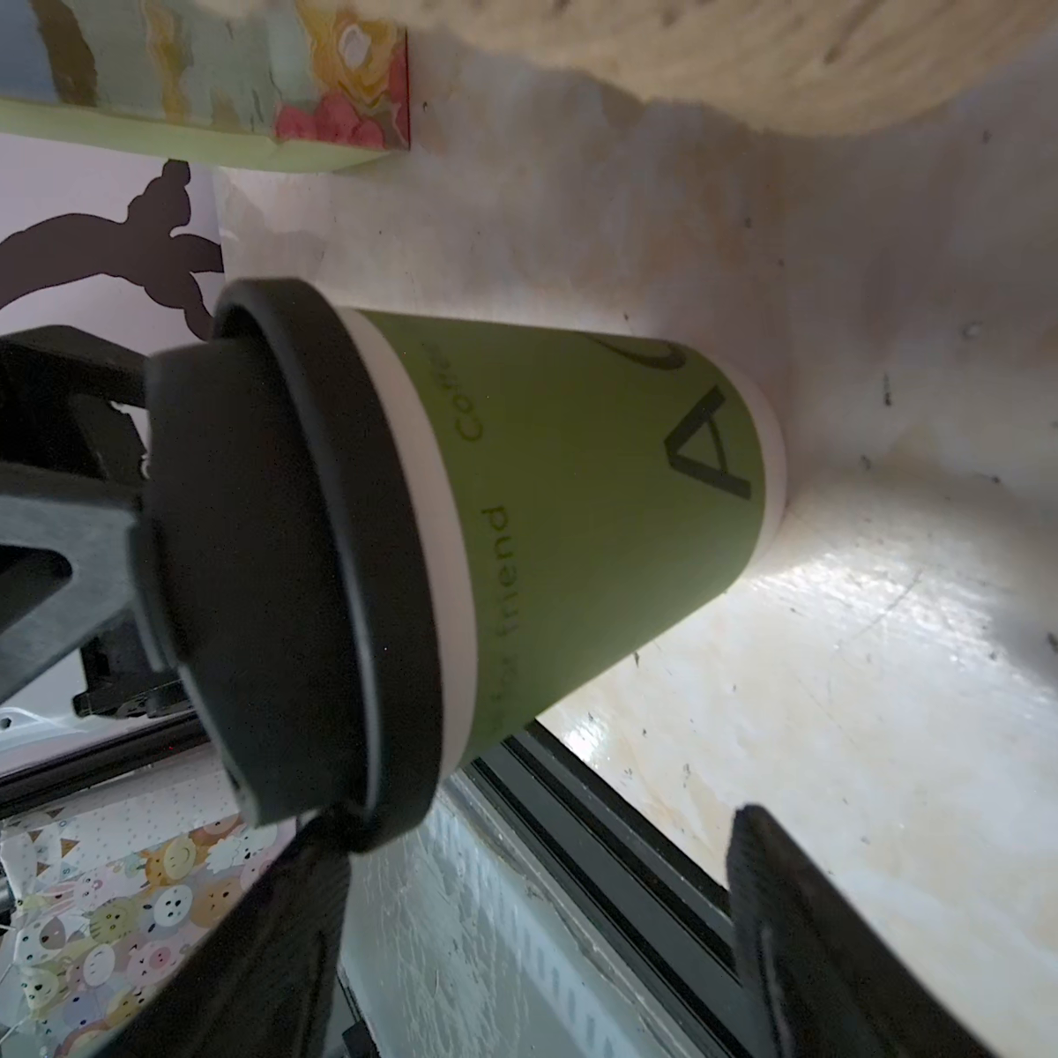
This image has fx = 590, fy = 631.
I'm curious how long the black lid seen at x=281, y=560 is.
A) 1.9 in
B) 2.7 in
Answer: B
